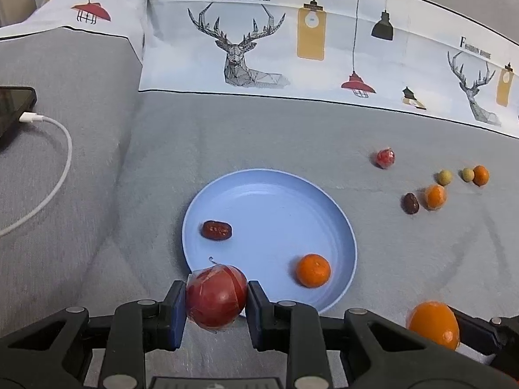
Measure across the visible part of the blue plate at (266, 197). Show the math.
Actual size: about 19.7 cm
Opposite edges: (190, 203), (356, 265)
Size in the image = sqrt((356 - 190)^2 + (265 - 203)^2) = 177 px
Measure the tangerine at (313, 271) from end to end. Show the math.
Actual size: about 3.5 cm
Opposite edges: (313, 253), (313, 287)
Size in the image = 287 - 253 = 34 px
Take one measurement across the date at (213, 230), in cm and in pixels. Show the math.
Actual size: about 3.5 cm
Opposite edges: (200, 230), (232, 230)
Size in the image = 232 - 200 = 32 px
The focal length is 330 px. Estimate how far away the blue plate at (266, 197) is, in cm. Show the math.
Depth = focal length * actual size / size in the image = 330 * 19.7 / 177 = 36.7 cm
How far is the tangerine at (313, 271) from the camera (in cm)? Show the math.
Depth = focal length * actual size / size in the image = 330 * 3.5 / 34 = 34.0 cm
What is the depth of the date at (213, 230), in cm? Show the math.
Depth = focal length * actual size / size in the image = 330 * 3.5 / 32 = 36.1 cm
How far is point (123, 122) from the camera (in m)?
0.35
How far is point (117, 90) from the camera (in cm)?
36.0
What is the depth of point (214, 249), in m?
0.35
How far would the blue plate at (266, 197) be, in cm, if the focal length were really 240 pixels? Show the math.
Depth = focal length * actual size / size in the image = 240 * 19.7 / 177 = 26.7 cm
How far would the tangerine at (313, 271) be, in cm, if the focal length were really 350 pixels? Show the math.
Depth = focal length * actual size / size in the image = 350 * 3.5 / 34 = 36.0 cm
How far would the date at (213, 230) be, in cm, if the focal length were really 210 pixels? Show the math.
Depth = focal length * actual size / size in the image = 210 * 3.5 / 32 = 23.0 cm
